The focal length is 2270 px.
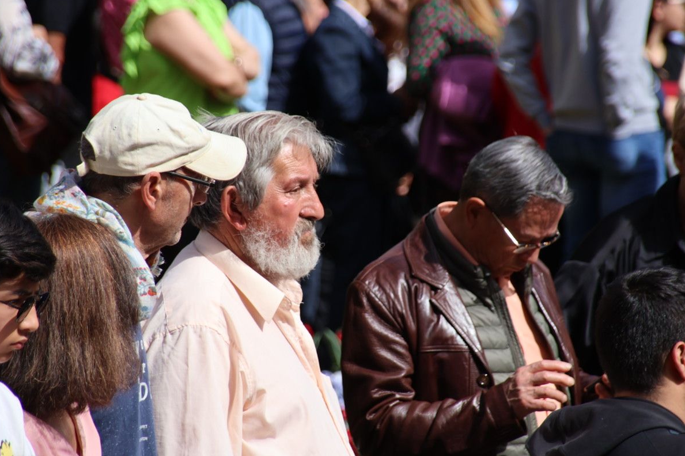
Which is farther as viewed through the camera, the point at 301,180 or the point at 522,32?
the point at 522,32

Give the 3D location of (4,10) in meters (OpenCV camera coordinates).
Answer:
(-1.60, -1.03, 10.76)

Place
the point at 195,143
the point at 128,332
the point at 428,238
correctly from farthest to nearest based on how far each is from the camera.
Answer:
the point at 428,238 → the point at 195,143 → the point at 128,332

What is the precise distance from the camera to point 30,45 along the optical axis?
35.6 feet

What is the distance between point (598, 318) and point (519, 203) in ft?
3.49

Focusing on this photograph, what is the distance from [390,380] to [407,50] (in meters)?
8.15

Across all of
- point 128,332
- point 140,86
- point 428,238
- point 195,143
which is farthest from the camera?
point 140,86

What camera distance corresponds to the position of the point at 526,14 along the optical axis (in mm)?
12393

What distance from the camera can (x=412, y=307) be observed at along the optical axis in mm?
7381

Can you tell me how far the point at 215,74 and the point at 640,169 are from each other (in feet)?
7.37

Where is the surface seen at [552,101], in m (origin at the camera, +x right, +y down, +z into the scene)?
(1.11, -0.67, 12.00)

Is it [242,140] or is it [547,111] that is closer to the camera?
[242,140]

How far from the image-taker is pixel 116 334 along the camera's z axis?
542 centimetres

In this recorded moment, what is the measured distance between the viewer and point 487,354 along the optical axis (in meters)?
7.44

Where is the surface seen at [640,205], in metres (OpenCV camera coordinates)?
(1.20, -0.09, 9.13)

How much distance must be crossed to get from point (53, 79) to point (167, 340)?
5.24 m

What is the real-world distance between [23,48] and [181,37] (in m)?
0.81

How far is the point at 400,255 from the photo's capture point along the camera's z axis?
7700 mm

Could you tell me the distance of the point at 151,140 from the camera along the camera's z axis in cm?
640

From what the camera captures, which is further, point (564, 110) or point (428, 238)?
point (564, 110)

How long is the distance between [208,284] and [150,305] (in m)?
0.34

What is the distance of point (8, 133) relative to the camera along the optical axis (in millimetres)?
11043

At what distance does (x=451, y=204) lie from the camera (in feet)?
26.3
